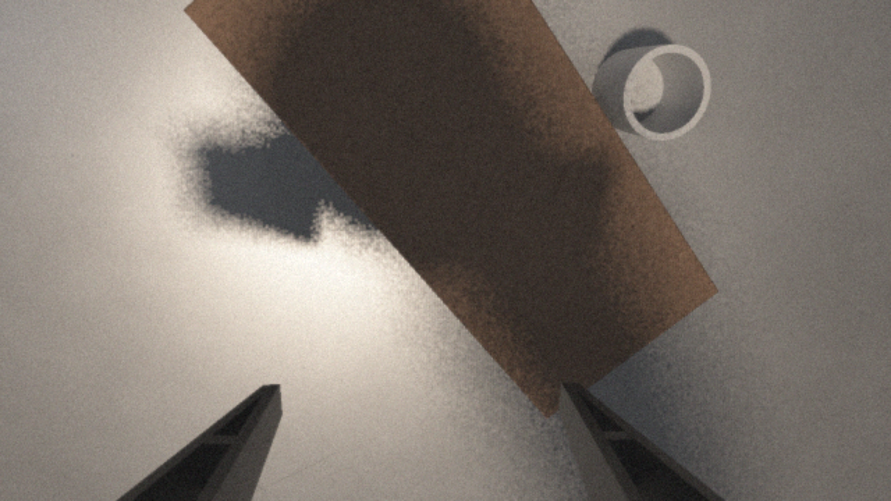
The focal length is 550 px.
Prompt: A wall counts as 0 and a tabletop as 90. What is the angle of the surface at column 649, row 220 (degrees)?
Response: 90 deg

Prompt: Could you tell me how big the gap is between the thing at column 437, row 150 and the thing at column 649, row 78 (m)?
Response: 0.004 meters

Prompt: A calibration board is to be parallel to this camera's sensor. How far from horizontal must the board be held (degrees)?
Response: 20 deg

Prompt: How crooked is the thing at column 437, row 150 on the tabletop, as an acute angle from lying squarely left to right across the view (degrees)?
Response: 52 deg

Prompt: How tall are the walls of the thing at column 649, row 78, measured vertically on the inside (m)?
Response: 0.025 meters

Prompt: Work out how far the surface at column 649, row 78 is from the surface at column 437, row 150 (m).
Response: 0.087 meters

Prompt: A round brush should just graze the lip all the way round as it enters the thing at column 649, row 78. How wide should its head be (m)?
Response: 0.025 meters

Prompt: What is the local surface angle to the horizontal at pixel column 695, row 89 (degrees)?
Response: 90 deg

